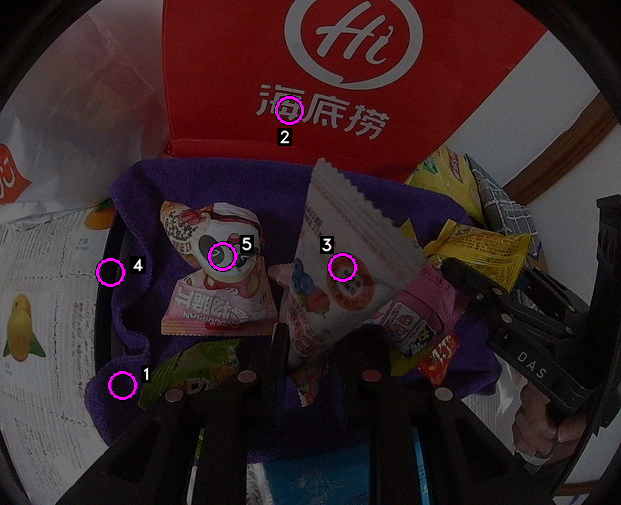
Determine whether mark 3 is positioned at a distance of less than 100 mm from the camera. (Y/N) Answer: Y
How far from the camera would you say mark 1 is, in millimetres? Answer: 99 mm
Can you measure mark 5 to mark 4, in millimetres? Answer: 89 mm
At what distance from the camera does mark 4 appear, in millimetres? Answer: 117 mm
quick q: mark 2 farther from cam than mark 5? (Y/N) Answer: Y
